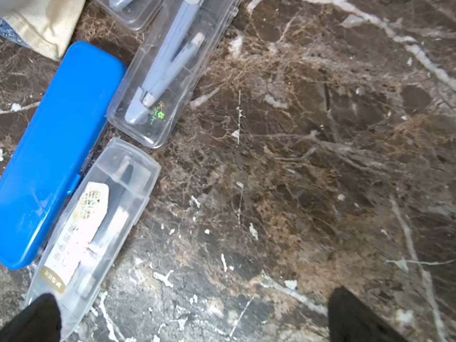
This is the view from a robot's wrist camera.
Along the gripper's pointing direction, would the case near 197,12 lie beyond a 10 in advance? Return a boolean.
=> False
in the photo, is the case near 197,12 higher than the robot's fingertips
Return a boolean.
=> True
